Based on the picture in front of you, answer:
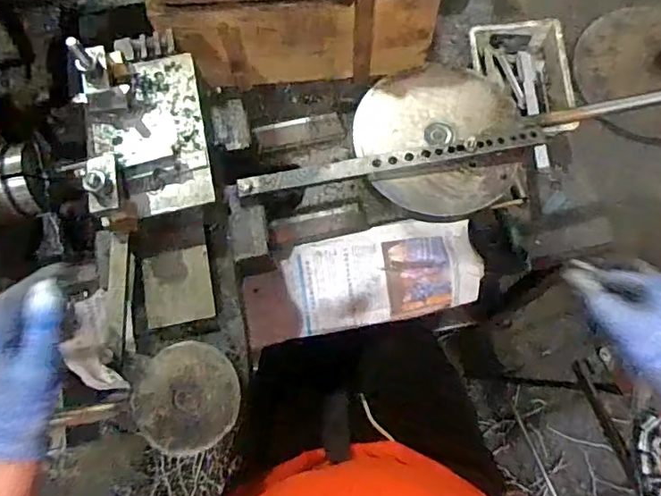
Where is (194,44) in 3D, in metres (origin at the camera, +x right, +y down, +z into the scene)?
(-0.172, -0.257, 0.670)

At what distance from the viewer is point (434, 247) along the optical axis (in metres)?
0.67

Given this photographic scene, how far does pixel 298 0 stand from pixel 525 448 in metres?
1.15

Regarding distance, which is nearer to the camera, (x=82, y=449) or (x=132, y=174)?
(x=132, y=174)

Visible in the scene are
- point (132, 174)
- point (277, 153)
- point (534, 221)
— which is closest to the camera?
point (132, 174)

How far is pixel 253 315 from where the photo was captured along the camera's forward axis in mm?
683

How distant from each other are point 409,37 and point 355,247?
0.29 metres

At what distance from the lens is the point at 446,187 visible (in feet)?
1.89

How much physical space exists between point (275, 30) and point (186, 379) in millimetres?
443

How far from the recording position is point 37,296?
0.37 m

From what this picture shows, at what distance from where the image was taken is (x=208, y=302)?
1.731 ft

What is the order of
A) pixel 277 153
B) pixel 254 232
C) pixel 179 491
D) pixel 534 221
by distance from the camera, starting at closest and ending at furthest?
1. pixel 254 232
2. pixel 277 153
3. pixel 534 221
4. pixel 179 491

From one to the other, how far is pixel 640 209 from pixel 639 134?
0.708ft

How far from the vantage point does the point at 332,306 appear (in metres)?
0.67

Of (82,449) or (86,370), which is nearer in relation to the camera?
(86,370)

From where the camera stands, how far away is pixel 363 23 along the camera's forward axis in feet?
2.20

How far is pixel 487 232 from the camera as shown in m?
0.70

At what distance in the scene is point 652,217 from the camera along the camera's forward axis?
148.6 centimetres

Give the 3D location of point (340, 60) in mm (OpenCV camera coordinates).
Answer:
(14, -262, 739)

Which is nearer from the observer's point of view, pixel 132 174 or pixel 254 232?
pixel 132 174

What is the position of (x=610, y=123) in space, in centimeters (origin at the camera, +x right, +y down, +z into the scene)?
(83.4, -37.0, 156.8)

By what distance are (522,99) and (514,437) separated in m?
0.89

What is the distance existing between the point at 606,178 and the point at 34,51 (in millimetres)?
1490
